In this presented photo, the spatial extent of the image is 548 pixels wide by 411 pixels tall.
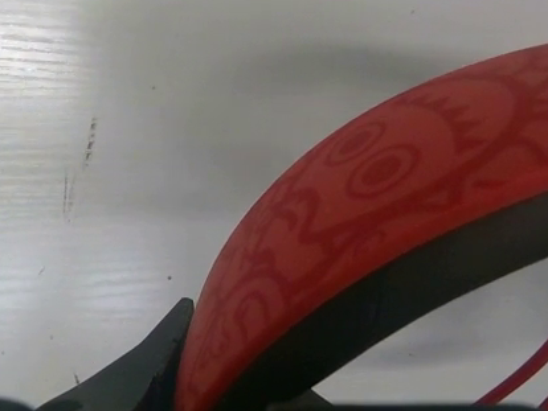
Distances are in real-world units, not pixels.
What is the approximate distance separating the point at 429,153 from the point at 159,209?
195 mm

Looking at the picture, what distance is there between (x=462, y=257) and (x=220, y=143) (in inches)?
7.72

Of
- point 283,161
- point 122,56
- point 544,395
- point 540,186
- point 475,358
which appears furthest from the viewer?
point 544,395

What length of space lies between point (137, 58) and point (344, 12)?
3.91 inches

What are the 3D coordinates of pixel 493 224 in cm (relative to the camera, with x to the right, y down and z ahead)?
(2.7, 0.2, 6.6)

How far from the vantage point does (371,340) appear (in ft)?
0.24

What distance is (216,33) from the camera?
0.24 meters

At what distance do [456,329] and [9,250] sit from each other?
0.26 metres

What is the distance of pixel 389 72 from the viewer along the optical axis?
269 millimetres

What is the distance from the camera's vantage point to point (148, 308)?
0.27m

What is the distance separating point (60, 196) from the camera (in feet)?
0.78

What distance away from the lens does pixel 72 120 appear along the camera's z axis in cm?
23.0

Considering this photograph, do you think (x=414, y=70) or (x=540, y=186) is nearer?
(x=540, y=186)

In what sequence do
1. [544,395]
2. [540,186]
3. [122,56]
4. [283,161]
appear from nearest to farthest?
[540,186] < [122,56] < [283,161] < [544,395]

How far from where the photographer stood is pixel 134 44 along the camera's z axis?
23.0 centimetres

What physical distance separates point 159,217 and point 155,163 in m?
0.03

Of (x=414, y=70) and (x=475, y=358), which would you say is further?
(x=475, y=358)

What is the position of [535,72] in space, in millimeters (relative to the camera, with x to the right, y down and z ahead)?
(38, -19, 81)

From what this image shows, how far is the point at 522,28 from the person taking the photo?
11.19 inches

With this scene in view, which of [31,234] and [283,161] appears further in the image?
[283,161]

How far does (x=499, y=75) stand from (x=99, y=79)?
7.37 inches

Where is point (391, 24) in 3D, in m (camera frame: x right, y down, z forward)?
(0.056, -0.087, 0.263)

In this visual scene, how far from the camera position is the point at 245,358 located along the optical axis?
7.3 centimetres
